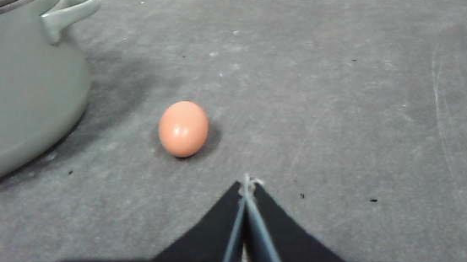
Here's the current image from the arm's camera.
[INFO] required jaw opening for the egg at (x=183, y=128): 4.3cm
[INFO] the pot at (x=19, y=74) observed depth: 28.7cm
